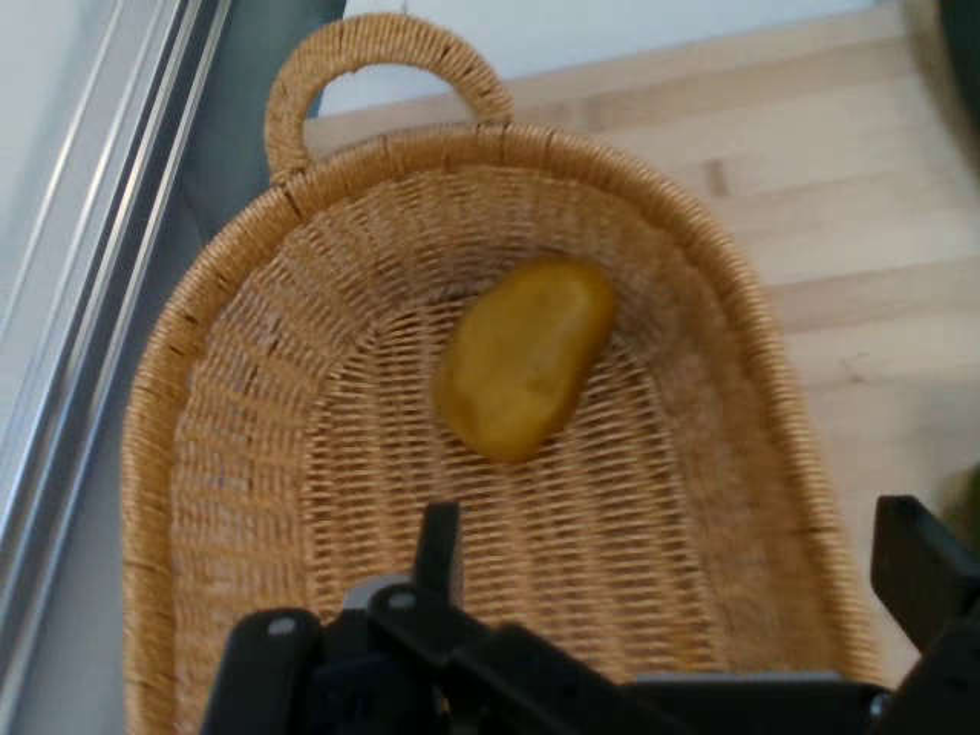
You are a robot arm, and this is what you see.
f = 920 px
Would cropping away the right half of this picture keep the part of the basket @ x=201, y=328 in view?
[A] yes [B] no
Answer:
A
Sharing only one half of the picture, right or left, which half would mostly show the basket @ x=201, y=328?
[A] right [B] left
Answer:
B
